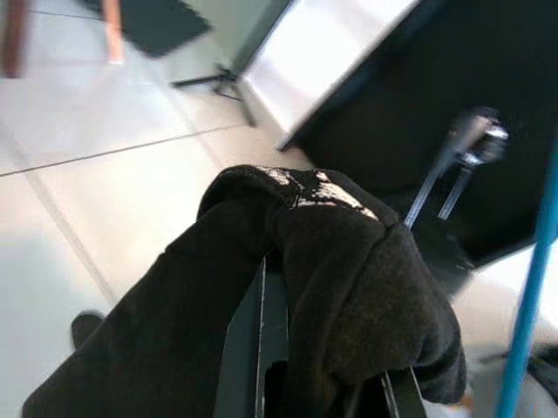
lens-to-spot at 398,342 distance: 0.065m
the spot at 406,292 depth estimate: 0.070m
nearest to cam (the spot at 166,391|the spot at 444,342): The spot at 444,342
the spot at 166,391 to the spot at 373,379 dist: 0.070m
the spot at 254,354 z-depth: 0.066m
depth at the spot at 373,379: 0.064m
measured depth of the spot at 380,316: 0.067m
